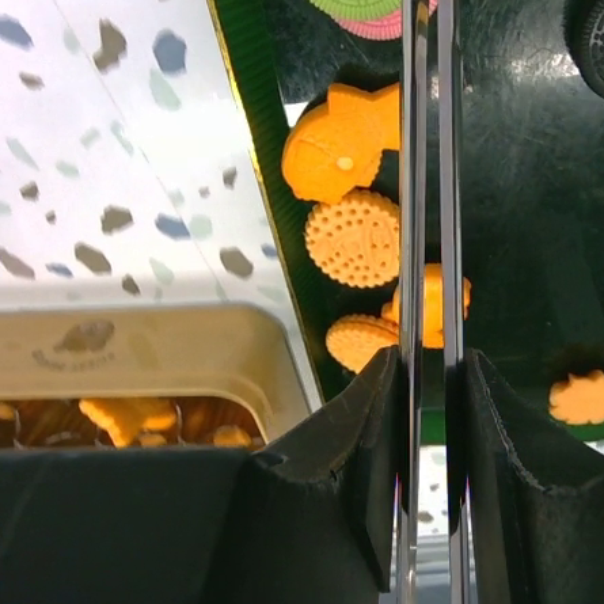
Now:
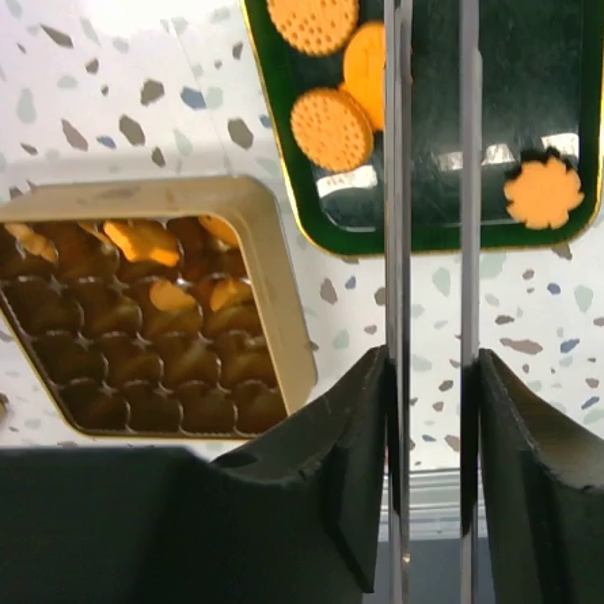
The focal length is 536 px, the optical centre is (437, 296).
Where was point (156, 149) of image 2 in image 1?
[128, 278]
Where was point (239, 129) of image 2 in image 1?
[235, 259]
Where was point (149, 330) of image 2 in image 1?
hidden
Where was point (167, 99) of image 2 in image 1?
[138, 228]
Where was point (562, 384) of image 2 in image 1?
hidden
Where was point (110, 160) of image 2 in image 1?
[67, 289]
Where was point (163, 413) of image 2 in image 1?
hidden
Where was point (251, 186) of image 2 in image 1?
[255, 322]
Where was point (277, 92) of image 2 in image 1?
[290, 239]
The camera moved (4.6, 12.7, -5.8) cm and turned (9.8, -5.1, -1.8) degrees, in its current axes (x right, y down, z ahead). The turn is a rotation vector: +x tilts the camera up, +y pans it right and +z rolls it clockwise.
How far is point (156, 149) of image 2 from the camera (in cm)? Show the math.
Same point in image 1: (128, 278)
Lens distortion: small
Without the rotation = (128, 278) rotated by (-9.8, 5.1, 1.8) degrees = (186, 360)
Disparity in y = 360 - 149 = 211 px
Pixels from centre = 360 - 296 = 64 px
Depth = (focal length * move down - pixels from centre * move ahead) / disparity = (536 * 12.7 - 64 * (-5.8)) / 211 = (6807.2 - (-371.2)) / 211 = 7178.4 / 211 = 34.0 cm
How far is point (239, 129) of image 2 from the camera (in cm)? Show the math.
Same point in image 1: (235, 259)
Lens distortion: small
Without the rotation = (235, 259) rotated by (-9.8, 5.1, 1.8) degrees = (287, 345)
Disparity in y = 345 - 129 = 216 px
Pixels from centre = 345 - 296 = 49 px
Depth = (focal length * move down - pixels from centre * move ahead) / disparity = (536 * 12.7 - 49 * (-5.8)) / 216 = (6807.2 - (-284.2)) / 216 = 7091.4 / 216 = 32.8 cm
